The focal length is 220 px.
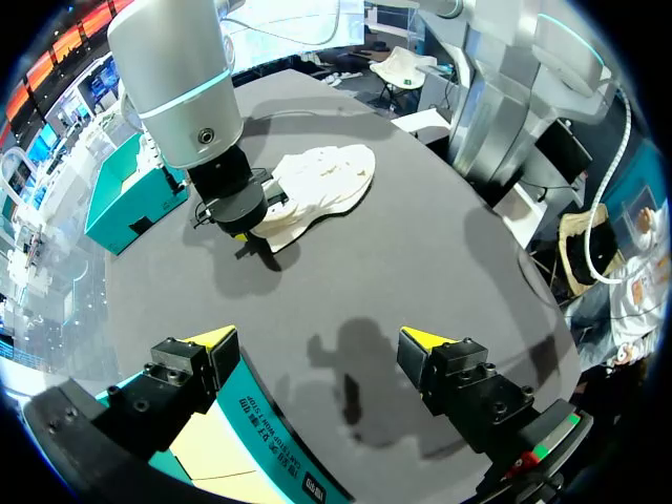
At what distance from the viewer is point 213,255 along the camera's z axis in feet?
1.341

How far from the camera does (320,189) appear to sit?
383mm

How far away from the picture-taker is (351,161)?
16.61 inches

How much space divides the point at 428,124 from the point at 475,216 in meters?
0.761

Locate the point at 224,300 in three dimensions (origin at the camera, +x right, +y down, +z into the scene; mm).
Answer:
(-192, 91, 369)

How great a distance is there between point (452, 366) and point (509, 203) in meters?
0.989

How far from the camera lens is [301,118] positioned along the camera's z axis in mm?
589

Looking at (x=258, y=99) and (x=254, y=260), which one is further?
(x=258, y=99)

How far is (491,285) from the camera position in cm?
35.4

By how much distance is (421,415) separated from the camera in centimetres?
27.0

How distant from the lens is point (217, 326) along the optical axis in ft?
1.146

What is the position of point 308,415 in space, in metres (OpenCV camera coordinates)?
(-0.033, 0.261, 0.283)

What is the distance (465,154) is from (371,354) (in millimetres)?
771

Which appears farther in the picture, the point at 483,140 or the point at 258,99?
the point at 258,99

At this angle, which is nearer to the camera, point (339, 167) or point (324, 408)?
point (324, 408)

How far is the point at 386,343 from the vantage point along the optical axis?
12.94 inches

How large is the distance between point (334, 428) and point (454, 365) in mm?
320
